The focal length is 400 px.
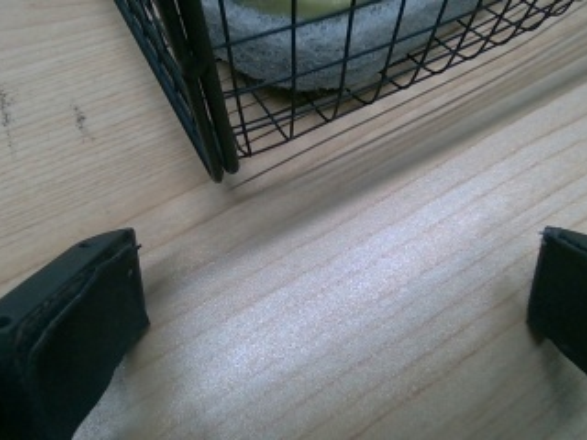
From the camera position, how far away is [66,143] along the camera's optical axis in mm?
121

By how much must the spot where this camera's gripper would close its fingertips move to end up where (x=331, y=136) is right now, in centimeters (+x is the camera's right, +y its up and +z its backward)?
(0.2, 3.3, -0.8)

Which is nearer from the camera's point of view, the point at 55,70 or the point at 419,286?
the point at 419,286

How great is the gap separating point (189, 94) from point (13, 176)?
0.248 feet

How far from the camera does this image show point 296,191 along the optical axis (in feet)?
0.370

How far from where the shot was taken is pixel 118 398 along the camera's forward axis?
8.9cm

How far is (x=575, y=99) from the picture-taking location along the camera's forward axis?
12.7 centimetres

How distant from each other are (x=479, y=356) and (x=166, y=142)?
0.103 metres

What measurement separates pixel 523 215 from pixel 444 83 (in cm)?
5.1

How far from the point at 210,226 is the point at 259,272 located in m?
0.019

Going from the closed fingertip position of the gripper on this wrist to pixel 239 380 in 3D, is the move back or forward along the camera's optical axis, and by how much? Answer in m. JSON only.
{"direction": "back", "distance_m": 0.023}

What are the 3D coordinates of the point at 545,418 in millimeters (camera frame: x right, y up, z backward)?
(55, -44, -86)

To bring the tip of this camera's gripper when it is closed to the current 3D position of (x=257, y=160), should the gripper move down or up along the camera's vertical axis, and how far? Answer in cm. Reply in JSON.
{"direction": "up", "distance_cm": 2.5}

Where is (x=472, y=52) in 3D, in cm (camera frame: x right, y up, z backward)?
(6.2, 5.8, -13.6)

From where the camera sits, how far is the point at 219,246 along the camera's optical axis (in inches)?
4.16

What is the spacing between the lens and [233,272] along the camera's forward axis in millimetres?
102

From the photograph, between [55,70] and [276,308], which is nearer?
[276,308]

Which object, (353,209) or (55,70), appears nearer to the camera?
(353,209)

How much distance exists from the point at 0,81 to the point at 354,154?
0.120m

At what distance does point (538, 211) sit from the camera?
4.30 inches

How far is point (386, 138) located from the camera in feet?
0.397

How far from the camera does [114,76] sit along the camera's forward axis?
13.3cm

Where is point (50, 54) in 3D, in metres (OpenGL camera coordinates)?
(-0.085, 0.058, -0.138)

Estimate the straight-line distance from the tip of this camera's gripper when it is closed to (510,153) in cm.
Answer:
6.2

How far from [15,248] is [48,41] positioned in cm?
8.0
